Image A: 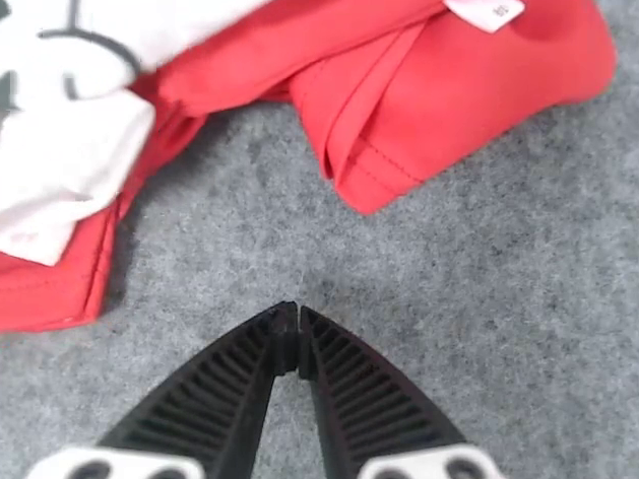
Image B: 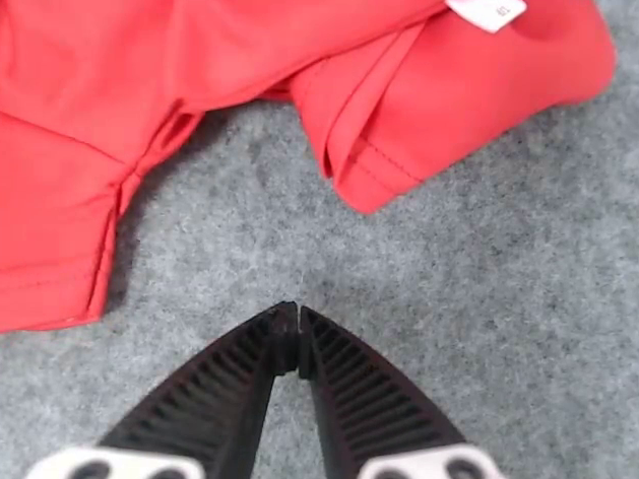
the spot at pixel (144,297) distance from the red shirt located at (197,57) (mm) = 71
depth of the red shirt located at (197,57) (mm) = 125
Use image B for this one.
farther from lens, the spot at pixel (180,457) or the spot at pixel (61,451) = spot at pixel (61,451)
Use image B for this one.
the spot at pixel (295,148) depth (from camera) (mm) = 144
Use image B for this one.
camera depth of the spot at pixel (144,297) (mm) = 138
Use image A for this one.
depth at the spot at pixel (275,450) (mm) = 134
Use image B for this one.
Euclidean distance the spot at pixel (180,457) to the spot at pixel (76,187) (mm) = 89
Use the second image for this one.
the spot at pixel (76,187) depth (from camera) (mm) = 131
